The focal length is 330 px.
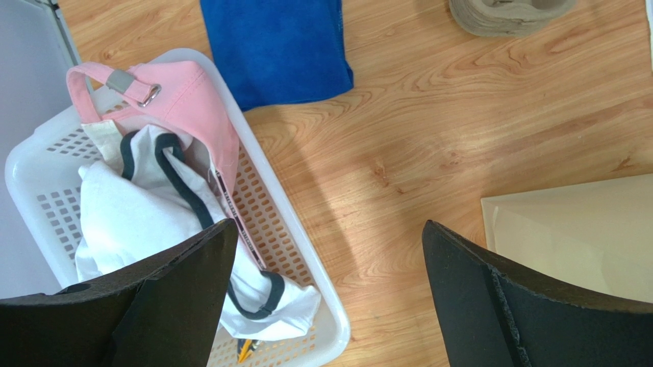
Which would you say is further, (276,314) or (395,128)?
(395,128)

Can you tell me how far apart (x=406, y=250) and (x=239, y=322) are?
0.219m

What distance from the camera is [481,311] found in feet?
0.296

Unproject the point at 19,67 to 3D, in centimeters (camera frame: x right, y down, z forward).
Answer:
(-40.0, -15.4, 42.1)

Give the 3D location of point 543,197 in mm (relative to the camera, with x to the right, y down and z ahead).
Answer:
(246, 13, 381)

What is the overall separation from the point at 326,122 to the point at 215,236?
0.314m

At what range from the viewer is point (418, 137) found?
1.335 feet

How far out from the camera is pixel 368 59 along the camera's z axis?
15.84 inches

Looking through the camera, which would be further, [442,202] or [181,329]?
[442,202]

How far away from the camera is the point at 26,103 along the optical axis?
0.414 metres

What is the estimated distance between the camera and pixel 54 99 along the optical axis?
45.3cm

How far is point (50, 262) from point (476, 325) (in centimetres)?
43.6

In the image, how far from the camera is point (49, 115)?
44.1cm

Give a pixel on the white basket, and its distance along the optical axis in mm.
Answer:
(325,321), 367 mm

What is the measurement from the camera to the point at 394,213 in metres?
0.420

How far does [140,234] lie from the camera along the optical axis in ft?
1.199

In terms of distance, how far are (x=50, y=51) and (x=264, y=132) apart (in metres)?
0.343

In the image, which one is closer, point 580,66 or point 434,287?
point 434,287
